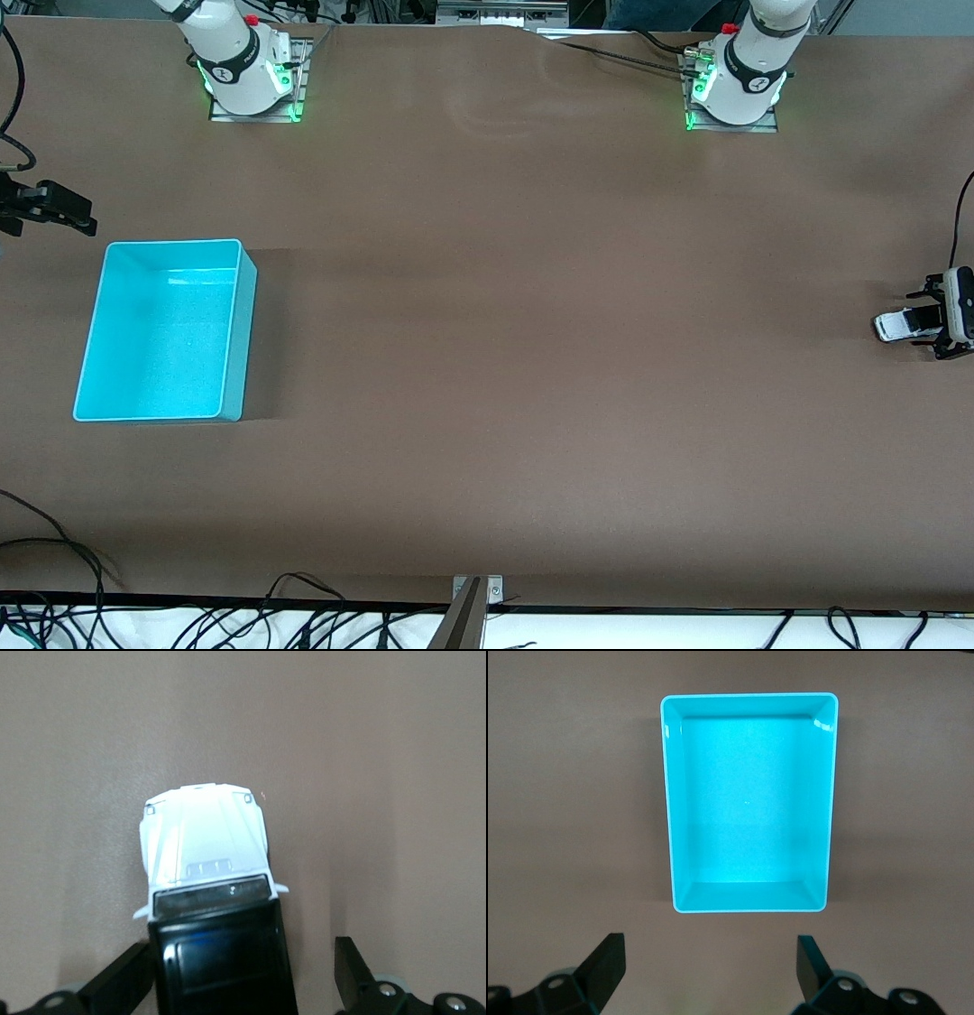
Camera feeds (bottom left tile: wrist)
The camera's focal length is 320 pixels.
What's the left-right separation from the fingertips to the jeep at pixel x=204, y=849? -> Left 14 mm
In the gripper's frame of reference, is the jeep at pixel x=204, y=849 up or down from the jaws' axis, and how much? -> Up 54 mm
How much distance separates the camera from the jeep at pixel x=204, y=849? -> 134 mm
